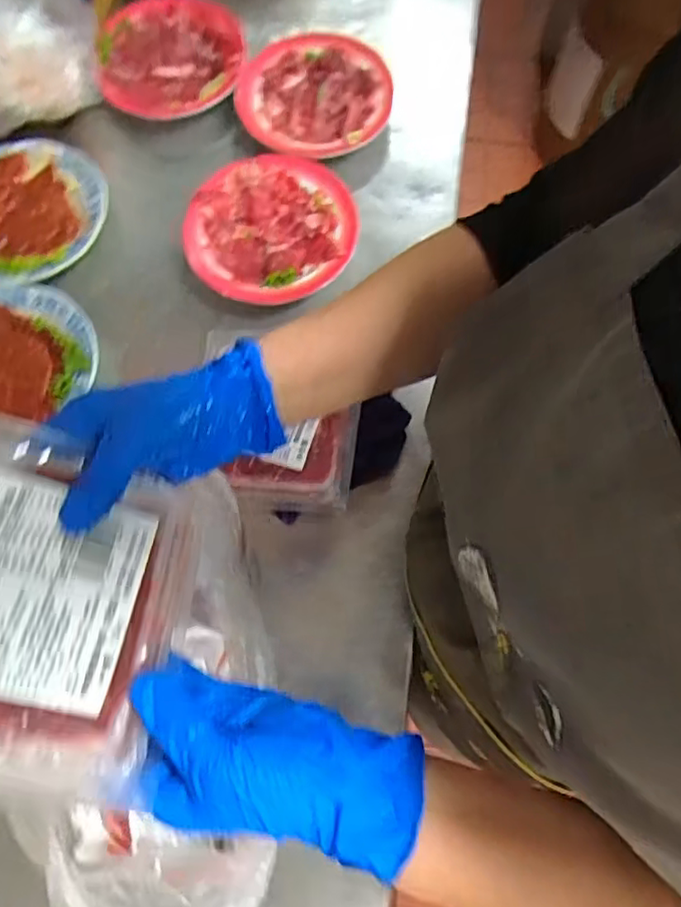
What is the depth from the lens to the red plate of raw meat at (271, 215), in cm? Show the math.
Edges: (182, 230), (359, 230)
True size across the line of sight ≈ 17.6 cm
Apparent size = 359 − 182 = 177 px
Focal length ≈ 620 px
Distance = focal length × true size / apparent size = 620 × 17.6 / 177 = 61.6 cm
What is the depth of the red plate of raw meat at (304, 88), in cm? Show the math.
Edges: (233, 95), (392, 95)
True size across the line of sight ≈ 17.4 cm
Apparent size = 392 − 233 = 159 px
Distance = focal length × true size / apparent size = 620 × 17.4 / 159 = 67.8 cm
